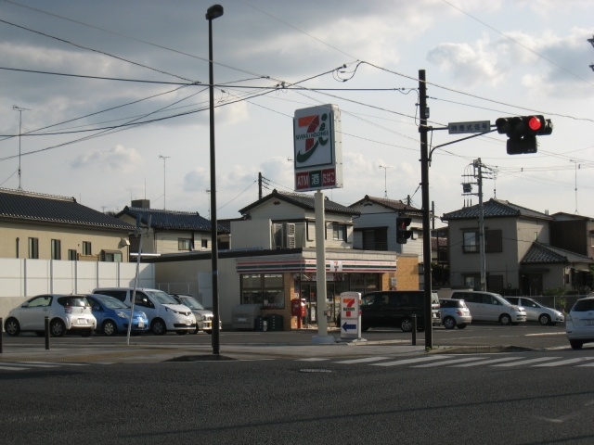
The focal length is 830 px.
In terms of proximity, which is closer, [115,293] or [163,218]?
[115,293]

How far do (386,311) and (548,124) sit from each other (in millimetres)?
19423

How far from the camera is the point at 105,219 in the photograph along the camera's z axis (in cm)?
4984

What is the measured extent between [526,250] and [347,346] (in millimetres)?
39352

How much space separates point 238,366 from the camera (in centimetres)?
1745

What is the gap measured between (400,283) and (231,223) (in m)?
11.2

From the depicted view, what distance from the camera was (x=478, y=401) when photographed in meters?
12.2

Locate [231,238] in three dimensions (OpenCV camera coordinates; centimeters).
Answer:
(-382, 95, 4831)

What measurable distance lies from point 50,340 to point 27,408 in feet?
56.7

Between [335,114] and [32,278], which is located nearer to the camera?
[335,114]

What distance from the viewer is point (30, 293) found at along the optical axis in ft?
131

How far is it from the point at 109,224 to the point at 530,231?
31552 millimetres

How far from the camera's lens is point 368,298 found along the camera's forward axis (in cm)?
3906

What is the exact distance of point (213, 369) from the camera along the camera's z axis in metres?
16.7

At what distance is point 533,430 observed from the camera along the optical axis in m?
9.80

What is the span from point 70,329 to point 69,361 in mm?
11454

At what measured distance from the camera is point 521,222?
6109 cm

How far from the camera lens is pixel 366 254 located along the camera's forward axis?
47125mm

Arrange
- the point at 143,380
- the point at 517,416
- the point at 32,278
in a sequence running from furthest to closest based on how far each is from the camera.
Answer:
the point at 32,278 → the point at 143,380 → the point at 517,416

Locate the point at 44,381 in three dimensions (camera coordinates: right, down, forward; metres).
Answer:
(-4.43, 2.79, 14.52)

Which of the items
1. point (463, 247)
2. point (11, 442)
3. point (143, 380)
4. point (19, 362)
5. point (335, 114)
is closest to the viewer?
point (11, 442)

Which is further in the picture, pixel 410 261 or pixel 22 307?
pixel 410 261

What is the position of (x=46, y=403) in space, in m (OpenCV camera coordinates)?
(-3.62, 2.62, 11.97)
